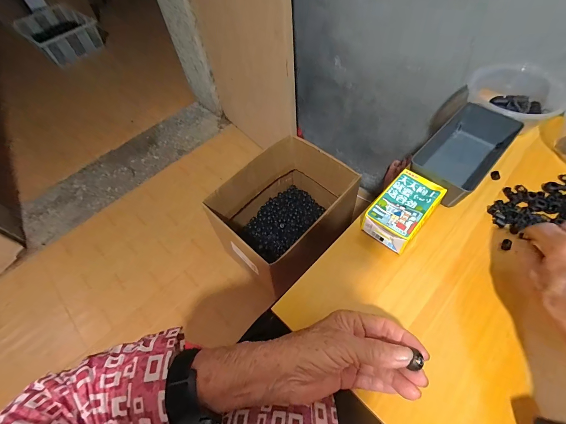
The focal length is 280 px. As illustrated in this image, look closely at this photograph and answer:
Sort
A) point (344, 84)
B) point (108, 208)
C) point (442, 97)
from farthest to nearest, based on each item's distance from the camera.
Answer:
point (108, 208) → point (344, 84) → point (442, 97)

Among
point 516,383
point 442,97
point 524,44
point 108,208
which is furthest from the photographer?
point 108,208

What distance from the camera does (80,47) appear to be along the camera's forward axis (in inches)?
84.36

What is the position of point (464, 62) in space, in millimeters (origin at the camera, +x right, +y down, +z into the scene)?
(366, -302, 564)

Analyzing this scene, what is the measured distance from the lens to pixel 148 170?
121.4 centimetres

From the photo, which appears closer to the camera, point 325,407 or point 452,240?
point 325,407

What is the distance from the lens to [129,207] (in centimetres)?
109.5

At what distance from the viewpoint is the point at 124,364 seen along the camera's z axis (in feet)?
0.86

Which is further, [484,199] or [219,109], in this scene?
[219,109]

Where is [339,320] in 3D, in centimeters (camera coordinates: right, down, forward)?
(5.6, 10.7, 27.7)

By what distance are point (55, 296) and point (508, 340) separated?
46.49 inches

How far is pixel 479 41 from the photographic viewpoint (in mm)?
528

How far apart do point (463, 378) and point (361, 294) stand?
131 millimetres

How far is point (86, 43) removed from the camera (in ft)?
7.07

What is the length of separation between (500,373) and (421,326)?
0.08m

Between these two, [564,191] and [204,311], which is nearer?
[564,191]

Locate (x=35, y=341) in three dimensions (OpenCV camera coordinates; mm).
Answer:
(-722, 379, 816)

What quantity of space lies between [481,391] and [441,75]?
23.91 inches

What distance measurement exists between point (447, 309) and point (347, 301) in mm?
119

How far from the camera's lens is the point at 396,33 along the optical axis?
2.113 ft

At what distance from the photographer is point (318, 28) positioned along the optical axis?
78.4cm

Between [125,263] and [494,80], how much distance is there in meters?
1.10

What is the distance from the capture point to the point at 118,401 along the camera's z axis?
0.25m
